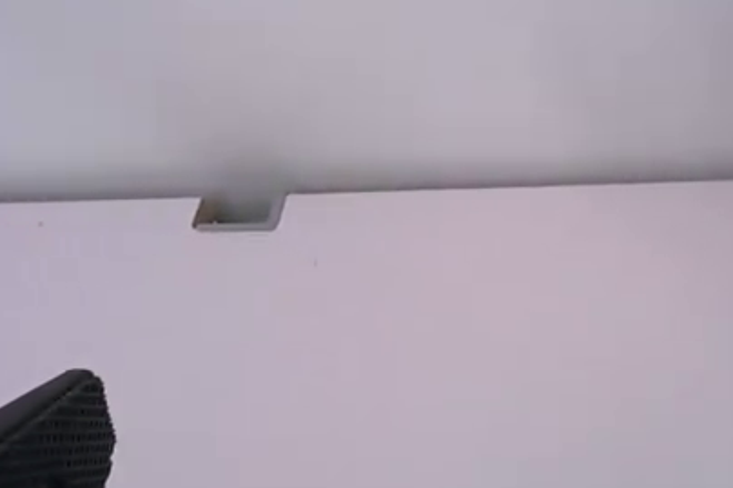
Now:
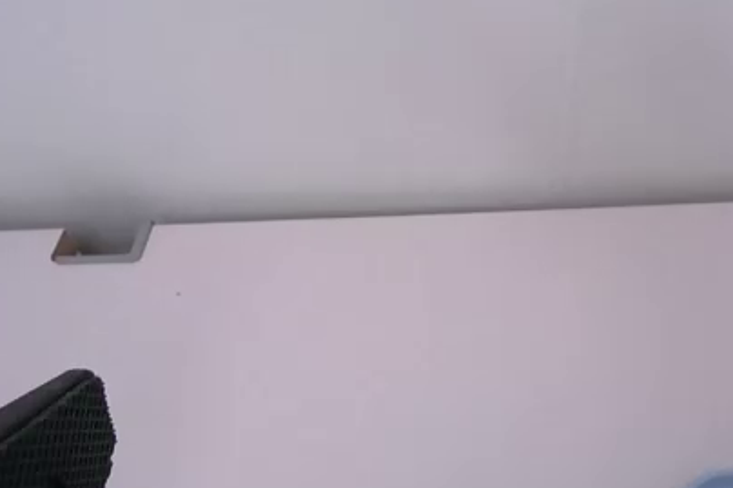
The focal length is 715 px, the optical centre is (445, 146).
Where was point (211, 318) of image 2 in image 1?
[351, 286]
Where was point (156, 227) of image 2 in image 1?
[291, 197]
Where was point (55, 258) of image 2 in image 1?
[195, 225]
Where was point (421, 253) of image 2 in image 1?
[559, 224]
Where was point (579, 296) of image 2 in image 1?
[729, 271]
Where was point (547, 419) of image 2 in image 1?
[703, 397]
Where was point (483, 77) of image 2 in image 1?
[629, 42]
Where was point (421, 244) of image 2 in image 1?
[558, 215]
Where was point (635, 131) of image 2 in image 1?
out of view
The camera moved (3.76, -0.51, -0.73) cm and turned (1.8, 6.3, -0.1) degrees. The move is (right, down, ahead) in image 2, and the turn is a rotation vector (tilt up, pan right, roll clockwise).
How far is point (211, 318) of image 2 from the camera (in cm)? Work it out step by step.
Match in image 1: (351, 286)
Lens distortion: small
Corrected for the turn = (351, 286) rotated by (-1.8, -6.3, 0.1) degrees = (268, 312)
Disparity in x = 268 - 211 = 57 px
Pixels from centre = 268 - 445 = -177 px
Depth = (focal length * move right - pixels from centre * move ahead) / disparity = (715 * 3.76 - (-177) * (-0.73)) / 57 = (2688.4 - 129.21) / 57 = 2559.19 / 57 = 44.9 cm
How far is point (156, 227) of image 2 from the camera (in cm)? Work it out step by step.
Match in image 1: (291, 197)
Lens distortion: small
Corrected for the turn = (291, 197) rotated by (-1.8, -6.3, 0.1) degrees = (206, 221)
Disparity in x = 206 - 156 = 50 px
Pixels from centre = 206 - 445 = -239 px
Depth = (focal length * move right - pixels from centre * move ahead) / disparity = (715 * 3.76 - (-239) * (-0.73)) / 50 = (2688.4 - 174.47) / 50 = 2513.93 / 50 = 50.3 cm
